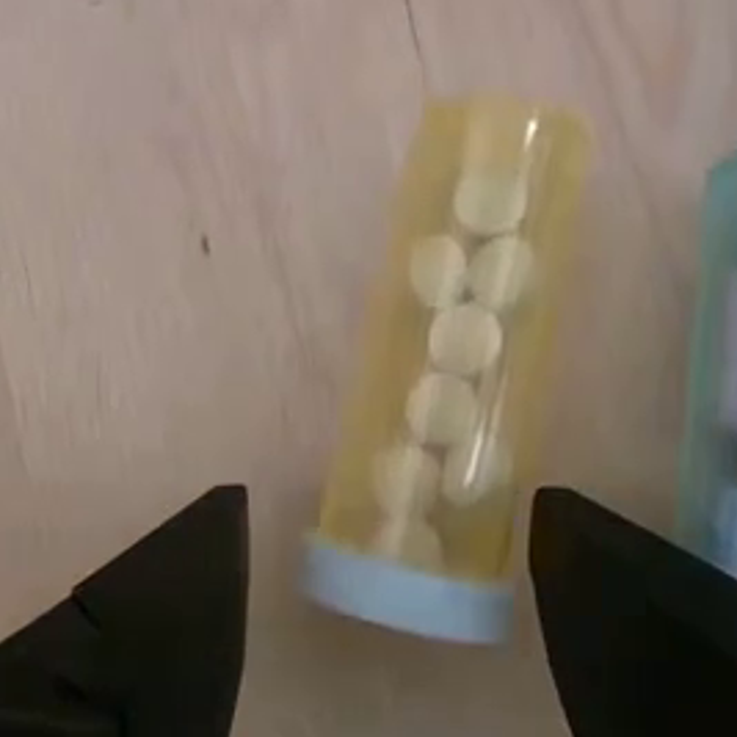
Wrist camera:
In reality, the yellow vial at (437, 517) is 2.5 centimetres wide.
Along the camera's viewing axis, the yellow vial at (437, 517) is 11.6 centimetres out.
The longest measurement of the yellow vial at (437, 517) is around 7.3 centimetres.
